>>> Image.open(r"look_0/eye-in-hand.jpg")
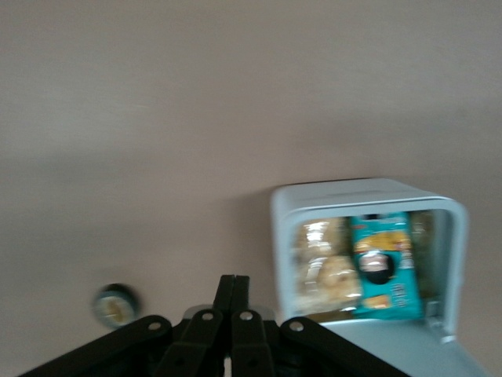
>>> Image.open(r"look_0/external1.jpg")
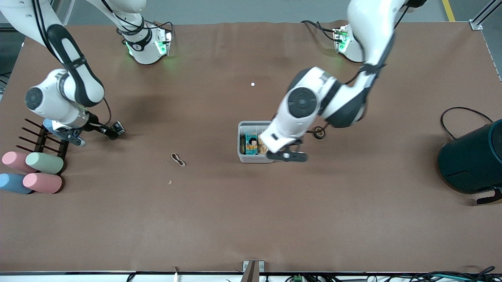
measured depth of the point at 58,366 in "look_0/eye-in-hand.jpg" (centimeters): 9
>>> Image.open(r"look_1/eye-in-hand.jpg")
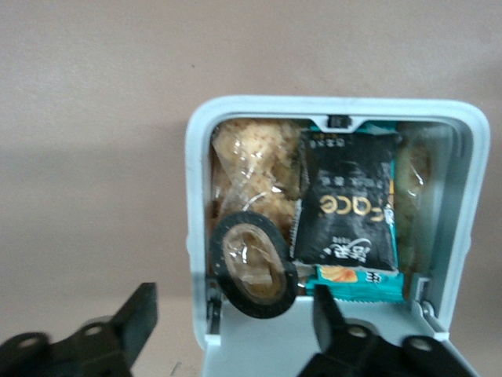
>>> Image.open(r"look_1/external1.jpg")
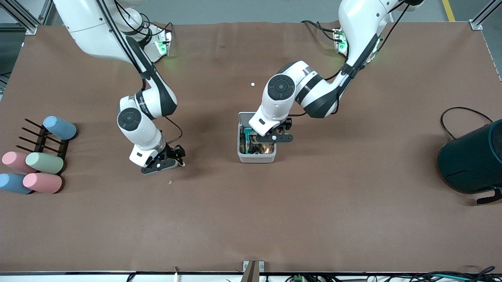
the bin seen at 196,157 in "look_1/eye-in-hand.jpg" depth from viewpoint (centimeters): 15
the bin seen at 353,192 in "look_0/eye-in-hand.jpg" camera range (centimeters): 28
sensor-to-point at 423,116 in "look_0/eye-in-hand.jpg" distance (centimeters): 34
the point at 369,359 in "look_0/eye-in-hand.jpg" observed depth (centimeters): 9
